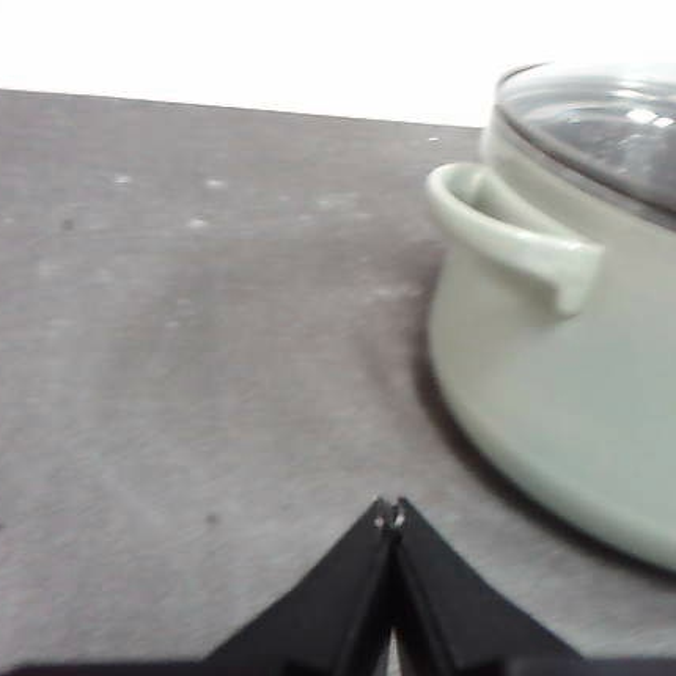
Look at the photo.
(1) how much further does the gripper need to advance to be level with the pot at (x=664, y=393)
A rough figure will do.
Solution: About 4 inches
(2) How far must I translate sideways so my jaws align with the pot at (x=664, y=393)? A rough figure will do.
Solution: 3 inches to the right
